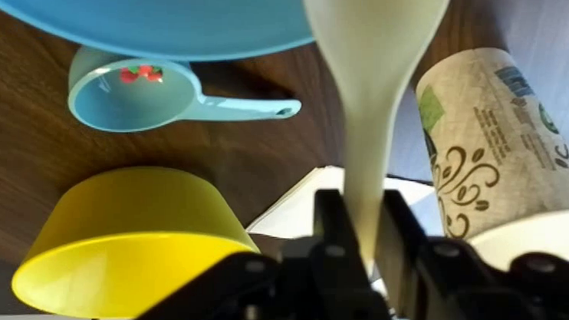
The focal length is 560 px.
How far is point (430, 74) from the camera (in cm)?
34.0
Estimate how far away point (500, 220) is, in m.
0.27
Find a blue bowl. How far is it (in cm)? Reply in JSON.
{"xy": [174, 13], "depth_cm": 20.1}
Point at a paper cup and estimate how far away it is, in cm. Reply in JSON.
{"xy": [521, 205], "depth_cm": 27.0}
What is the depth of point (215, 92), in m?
0.31
